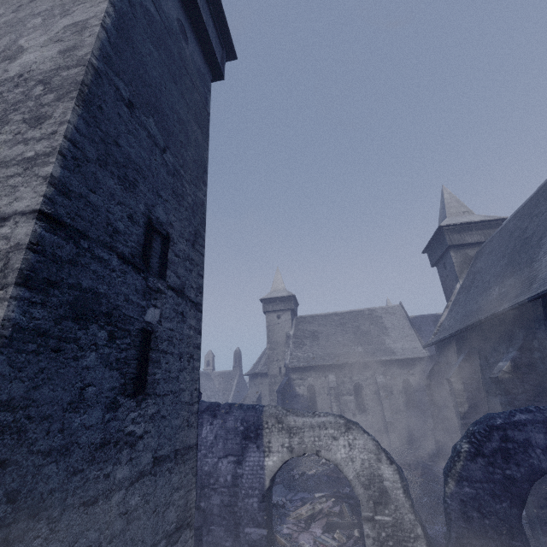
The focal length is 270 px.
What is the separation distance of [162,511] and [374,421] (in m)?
25.2

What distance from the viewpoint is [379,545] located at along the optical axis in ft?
24.2

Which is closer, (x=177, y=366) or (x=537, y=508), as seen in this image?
(x=177, y=366)

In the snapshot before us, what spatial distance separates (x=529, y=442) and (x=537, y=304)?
4.53m

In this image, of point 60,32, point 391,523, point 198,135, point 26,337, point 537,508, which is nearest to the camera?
point 26,337

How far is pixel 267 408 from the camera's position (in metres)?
9.87

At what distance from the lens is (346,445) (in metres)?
8.48

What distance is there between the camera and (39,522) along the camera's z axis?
86.1 inches

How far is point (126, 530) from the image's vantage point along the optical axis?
2.99m

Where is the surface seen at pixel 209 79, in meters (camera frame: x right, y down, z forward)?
(-1.87, -5.70, 8.02)

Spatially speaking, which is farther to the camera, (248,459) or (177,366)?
(248,459)

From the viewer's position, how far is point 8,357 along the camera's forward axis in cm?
213

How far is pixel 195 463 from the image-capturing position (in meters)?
4.50

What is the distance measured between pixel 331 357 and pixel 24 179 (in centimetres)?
2744

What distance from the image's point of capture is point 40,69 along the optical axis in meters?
3.58

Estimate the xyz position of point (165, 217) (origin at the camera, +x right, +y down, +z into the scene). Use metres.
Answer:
(-1.83, -0.95, 4.62)

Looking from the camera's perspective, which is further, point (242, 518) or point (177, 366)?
point (242, 518)

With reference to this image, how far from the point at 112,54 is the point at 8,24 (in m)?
2.30

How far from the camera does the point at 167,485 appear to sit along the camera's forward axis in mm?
3746

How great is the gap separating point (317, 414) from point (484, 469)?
4.49 meters

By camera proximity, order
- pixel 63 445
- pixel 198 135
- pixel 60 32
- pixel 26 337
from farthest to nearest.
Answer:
pixel 198 135, pixel 60 32, pixel 63 445, pixel 26 337

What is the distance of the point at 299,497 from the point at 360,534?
4525 millimetres

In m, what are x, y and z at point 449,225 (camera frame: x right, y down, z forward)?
(12.80, -3.52, 19.94)
